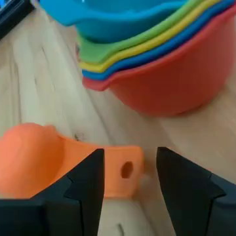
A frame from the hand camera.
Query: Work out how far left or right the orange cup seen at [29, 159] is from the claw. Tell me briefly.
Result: 6.5 cm left or so.
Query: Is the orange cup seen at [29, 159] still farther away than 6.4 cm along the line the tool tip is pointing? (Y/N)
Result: N
